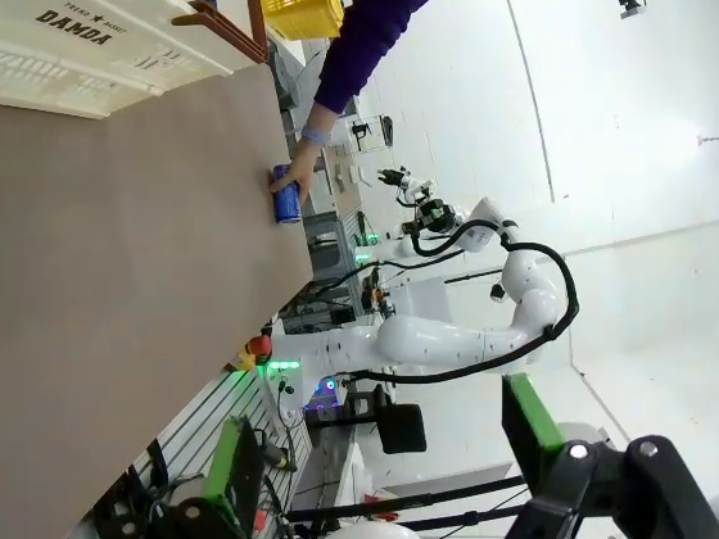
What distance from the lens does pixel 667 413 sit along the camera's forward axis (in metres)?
3.324

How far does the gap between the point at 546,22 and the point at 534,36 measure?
0.680ft

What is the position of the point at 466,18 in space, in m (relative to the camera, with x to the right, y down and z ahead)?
(1.080, -2.565, 4.172)

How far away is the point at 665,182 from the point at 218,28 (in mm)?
5197

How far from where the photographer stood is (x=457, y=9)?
4160 millimetres

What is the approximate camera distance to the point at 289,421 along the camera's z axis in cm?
117.6

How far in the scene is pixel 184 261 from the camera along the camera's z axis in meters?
0.605

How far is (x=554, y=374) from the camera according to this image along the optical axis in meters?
4.888

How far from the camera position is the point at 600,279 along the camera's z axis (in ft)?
15.199

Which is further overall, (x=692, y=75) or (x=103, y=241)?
(x=692, y=75)

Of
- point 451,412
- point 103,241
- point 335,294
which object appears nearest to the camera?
point 103,241

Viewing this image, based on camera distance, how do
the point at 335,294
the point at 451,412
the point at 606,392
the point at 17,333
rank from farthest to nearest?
1. the point at 451,412
2. the point at 606,392
3. the point at 335,294
4. the point at 17,333

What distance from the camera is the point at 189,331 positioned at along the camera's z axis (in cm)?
58.7

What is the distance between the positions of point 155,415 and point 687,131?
17.624 ft

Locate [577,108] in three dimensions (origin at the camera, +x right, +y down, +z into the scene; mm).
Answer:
(2223, -1667, 4208)

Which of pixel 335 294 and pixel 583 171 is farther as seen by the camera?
pixel 583 171

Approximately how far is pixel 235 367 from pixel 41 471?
0.680 meters

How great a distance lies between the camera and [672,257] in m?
4.350

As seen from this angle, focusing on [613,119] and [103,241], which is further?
[613,119]

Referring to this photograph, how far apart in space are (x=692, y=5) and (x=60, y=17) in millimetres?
5710

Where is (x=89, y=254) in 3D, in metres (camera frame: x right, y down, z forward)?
(-0.270, -0.016, 0.410)

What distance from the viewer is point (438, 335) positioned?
1.055 metres

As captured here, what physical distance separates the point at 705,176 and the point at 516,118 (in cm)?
226.7
